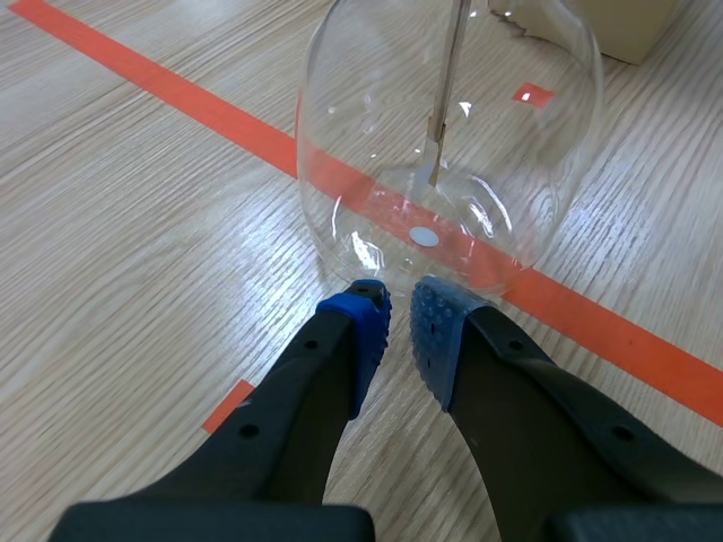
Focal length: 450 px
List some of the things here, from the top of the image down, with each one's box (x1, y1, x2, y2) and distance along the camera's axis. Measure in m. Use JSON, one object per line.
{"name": "beige box", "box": [489, 0, 682, 64], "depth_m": 0.243}
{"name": "clear plastic cup", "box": [297, 0, 602, 295], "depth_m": 0.218}

